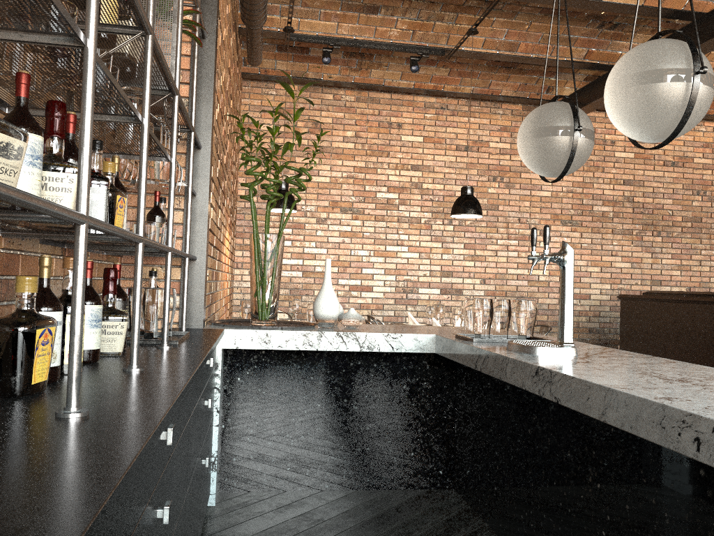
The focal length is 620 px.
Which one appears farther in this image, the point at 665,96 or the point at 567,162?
the point at 567,162

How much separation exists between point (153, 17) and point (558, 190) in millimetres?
7008

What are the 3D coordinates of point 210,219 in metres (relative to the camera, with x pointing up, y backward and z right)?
(0.27, -3.45, -0.82)

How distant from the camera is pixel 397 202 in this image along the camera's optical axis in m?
7.62

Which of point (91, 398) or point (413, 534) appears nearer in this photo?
point (91, 398)

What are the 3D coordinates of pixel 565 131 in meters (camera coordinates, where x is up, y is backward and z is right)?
(0.58, -2.65, 0.90)

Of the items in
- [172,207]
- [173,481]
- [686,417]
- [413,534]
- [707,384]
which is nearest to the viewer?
[686,417]

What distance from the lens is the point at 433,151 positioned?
7.70m

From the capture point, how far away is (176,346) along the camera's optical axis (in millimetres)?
2292

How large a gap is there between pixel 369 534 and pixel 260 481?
2.57ft

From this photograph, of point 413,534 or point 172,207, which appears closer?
point 172,207

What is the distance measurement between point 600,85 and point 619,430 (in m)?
5.74

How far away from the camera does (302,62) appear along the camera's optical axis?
6.93 m

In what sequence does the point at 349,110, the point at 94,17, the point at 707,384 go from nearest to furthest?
the point at 94,17, the point at 707,384, the point at 349,110

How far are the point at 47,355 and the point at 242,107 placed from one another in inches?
253

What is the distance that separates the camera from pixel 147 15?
1.69 metres

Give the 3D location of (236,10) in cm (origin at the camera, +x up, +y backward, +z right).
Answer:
(214, -516, -101)

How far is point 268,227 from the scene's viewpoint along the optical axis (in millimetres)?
3672

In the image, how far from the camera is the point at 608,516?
2022 millimetres

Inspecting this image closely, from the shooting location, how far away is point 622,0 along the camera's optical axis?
195 inches

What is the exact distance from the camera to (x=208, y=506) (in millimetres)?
3140

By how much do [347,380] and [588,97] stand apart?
5.16m

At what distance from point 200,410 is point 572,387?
4.42 ft
